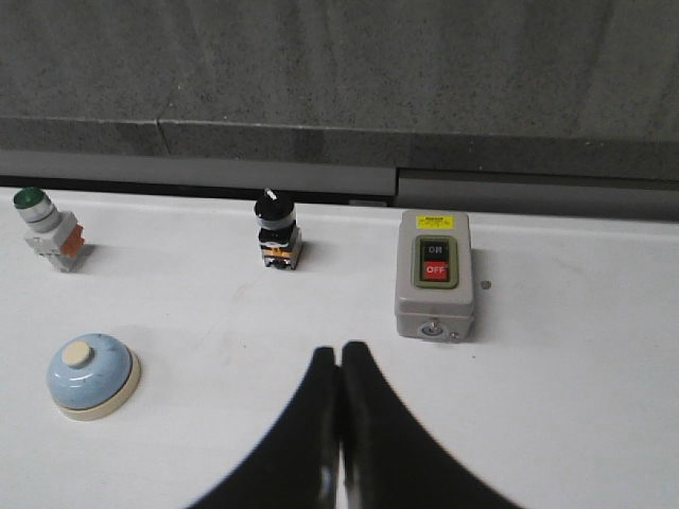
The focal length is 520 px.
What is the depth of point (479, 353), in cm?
40.5
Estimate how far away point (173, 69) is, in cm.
55.8
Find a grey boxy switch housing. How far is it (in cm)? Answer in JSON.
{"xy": [435, 286], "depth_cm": 38.7}
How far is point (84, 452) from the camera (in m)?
0.369
